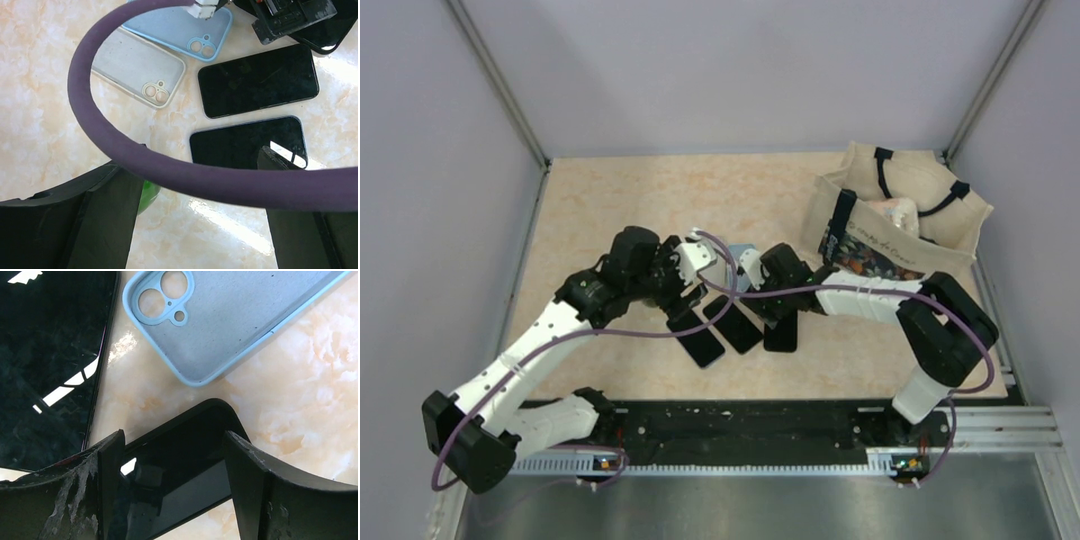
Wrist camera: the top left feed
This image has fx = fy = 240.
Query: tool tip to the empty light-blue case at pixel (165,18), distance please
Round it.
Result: 25 cm.
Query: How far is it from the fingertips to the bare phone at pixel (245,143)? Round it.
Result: 17 cm.
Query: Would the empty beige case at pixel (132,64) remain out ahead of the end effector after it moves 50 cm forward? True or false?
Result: False.
